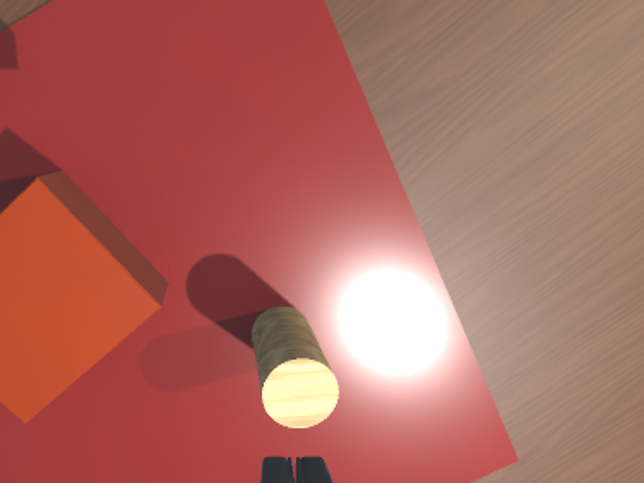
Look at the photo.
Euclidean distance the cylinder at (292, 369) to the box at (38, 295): 116 mm
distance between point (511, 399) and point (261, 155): 200 mm
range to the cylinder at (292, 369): 224 mm
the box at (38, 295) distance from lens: 228 mm
